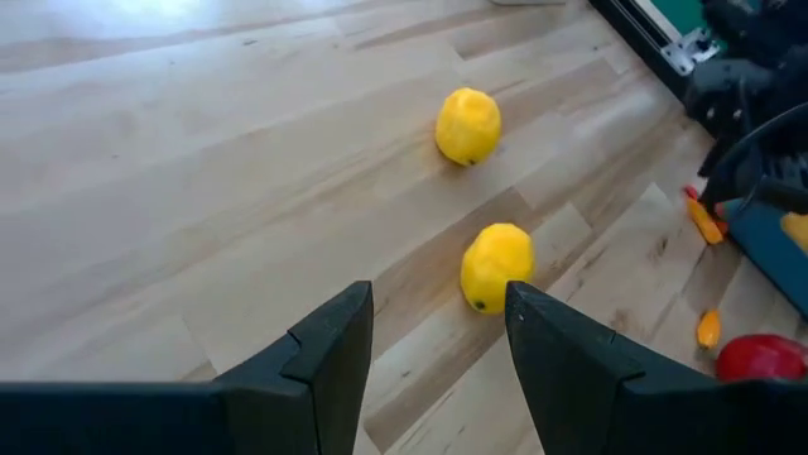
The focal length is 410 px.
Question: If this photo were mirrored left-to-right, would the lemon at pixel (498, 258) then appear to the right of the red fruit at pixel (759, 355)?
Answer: yes

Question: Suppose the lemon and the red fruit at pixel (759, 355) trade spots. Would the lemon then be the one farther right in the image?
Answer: yes

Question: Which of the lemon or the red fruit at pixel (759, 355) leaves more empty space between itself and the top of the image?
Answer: the red fruit

